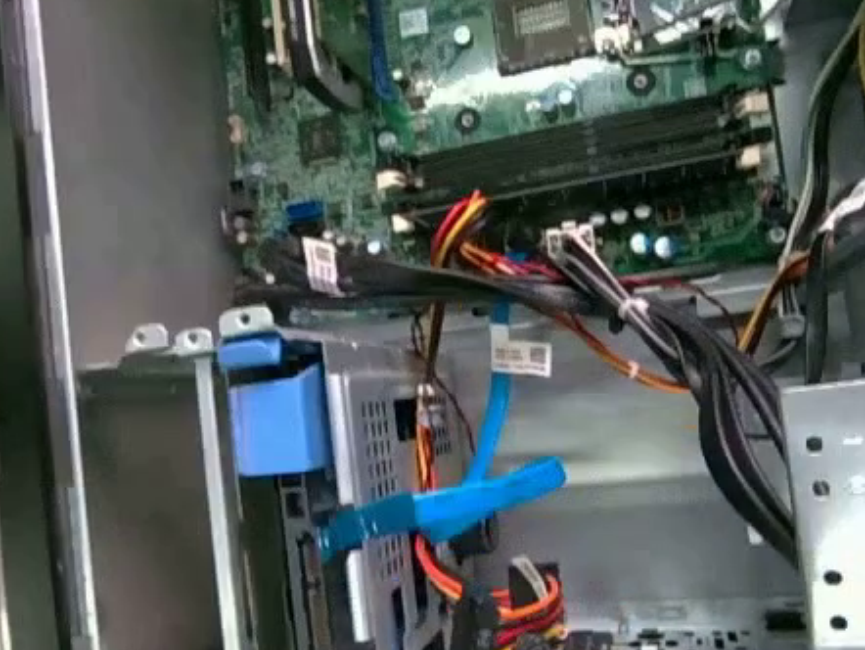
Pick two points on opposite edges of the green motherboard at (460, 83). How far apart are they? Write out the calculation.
Real size ≈ 24.9 cm
Edges: (227, 83), (775, 83)
Size in the image = 775 - 227 = 548 px
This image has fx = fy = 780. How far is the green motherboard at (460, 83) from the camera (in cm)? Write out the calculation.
Distance from the camera = focal length · real size / size in the image = 780 · 24.9 / 548 = 35.4 cm
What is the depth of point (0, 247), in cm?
23.2
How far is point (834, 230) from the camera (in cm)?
23.5
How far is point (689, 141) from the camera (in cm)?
31.4
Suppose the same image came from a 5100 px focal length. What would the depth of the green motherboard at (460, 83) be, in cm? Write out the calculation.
Distance from the camera = focal length · real size / size in the image = 5100 · 24.9 / 548 = 231.7 cm
